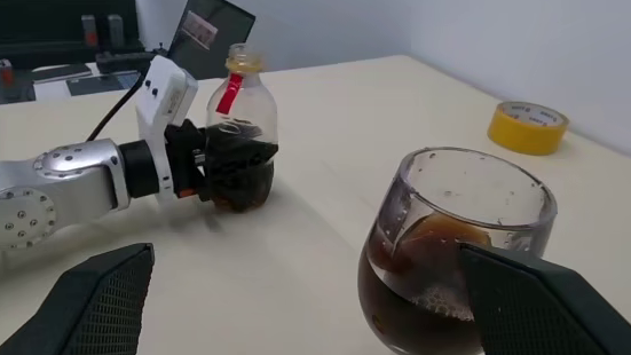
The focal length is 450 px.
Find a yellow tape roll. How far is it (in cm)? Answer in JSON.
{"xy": [530, 128], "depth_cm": 58.9}
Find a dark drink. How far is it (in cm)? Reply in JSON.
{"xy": [239, 165], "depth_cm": 42.4}
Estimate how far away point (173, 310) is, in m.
0.356
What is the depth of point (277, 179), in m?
0.519
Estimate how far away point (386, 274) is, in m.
0.204
